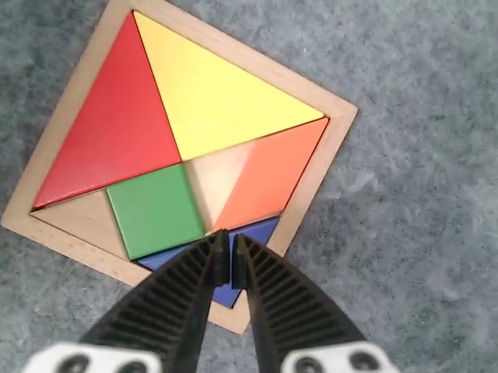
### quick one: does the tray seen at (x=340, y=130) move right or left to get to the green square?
left

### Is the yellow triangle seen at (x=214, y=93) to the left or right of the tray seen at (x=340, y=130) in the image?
left

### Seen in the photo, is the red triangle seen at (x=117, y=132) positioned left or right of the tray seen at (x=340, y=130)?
left

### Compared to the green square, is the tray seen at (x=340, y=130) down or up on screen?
up

